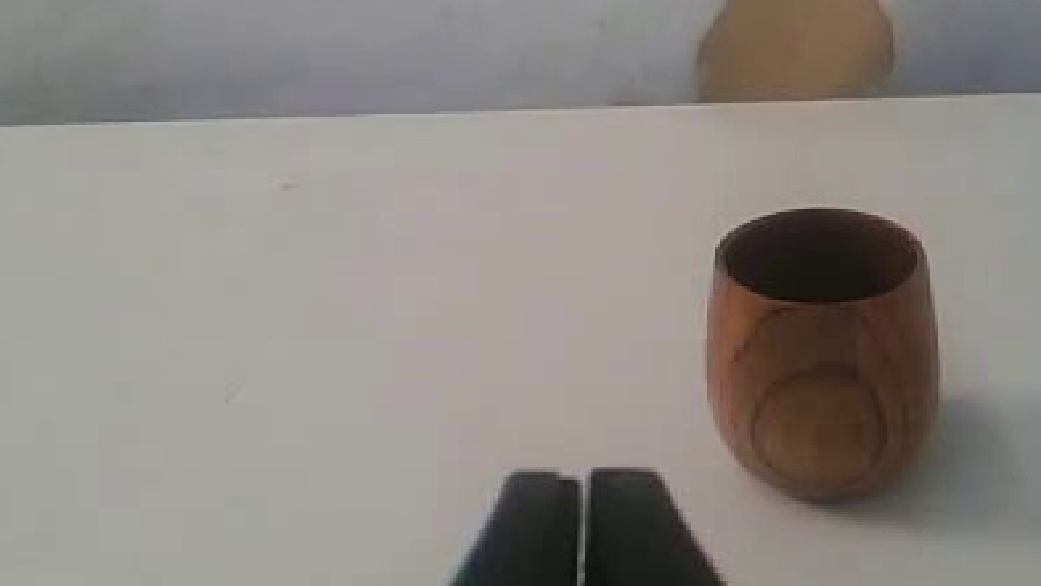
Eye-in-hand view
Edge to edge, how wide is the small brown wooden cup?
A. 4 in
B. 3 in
B
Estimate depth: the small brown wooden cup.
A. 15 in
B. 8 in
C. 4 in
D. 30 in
A
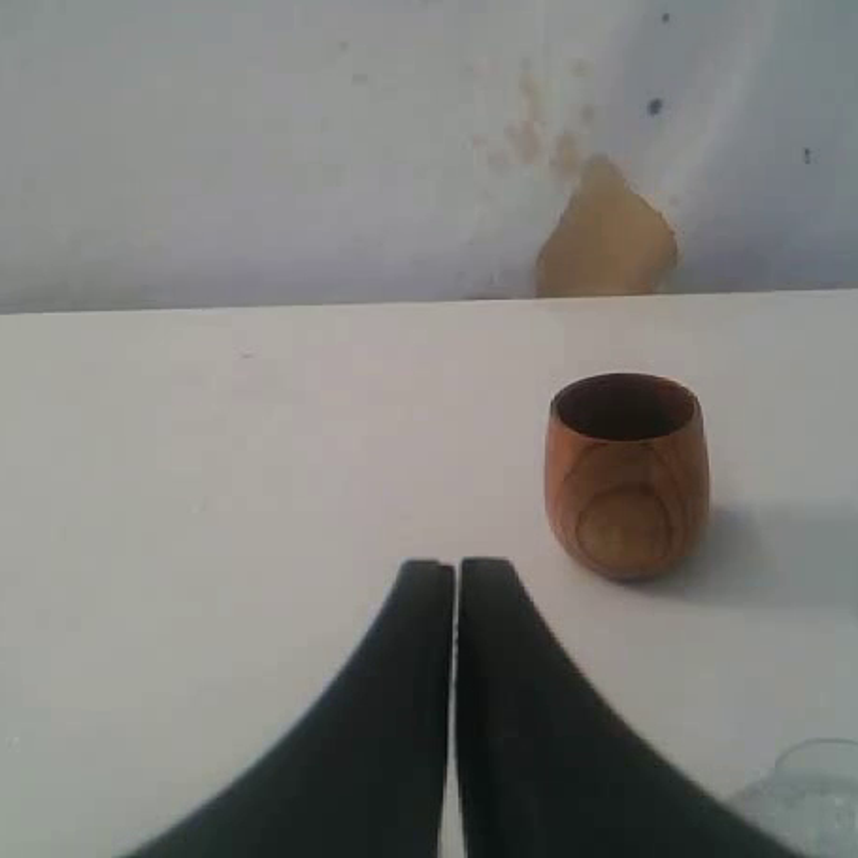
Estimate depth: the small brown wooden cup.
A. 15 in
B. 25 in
A
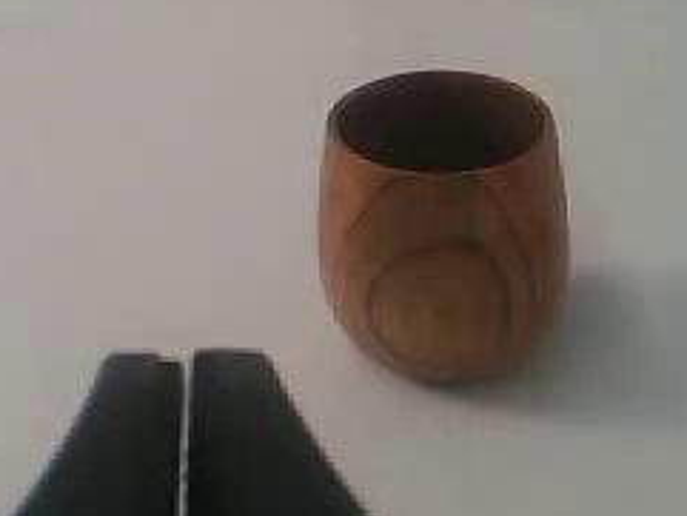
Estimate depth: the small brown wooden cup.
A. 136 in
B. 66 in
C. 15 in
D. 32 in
C
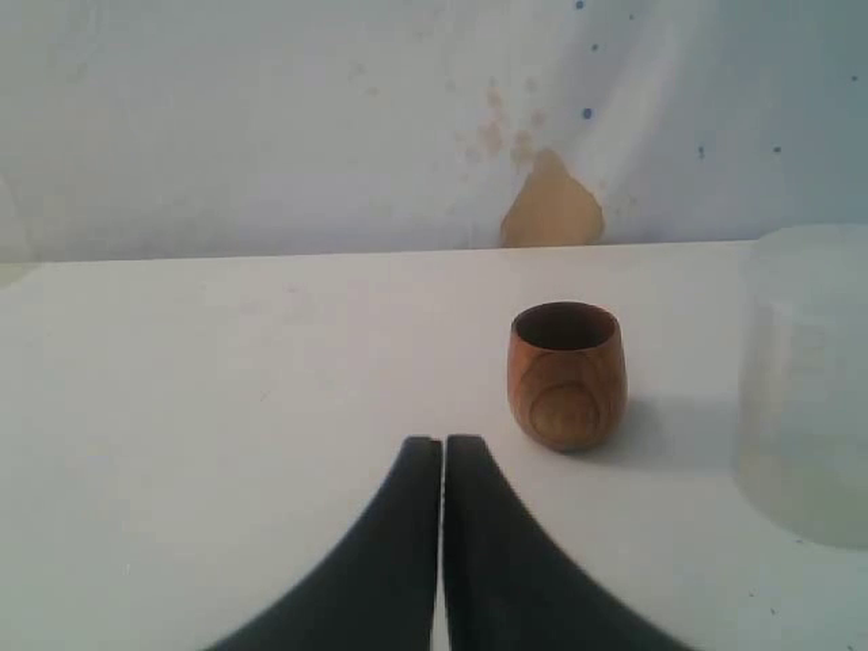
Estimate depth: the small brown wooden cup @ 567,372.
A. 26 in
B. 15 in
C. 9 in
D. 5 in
B
